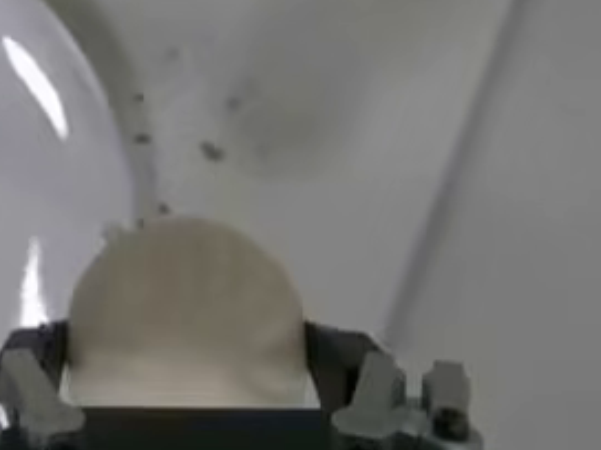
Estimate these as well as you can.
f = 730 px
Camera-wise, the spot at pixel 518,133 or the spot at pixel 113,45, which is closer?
The closer one is the spot at pixel 113,45.
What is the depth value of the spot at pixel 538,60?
47.0 cm, roughly.
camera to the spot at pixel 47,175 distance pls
Roughly 35.3 cm from the viewpoint.
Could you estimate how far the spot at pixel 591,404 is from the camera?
Its depth is about 36.6 cm.
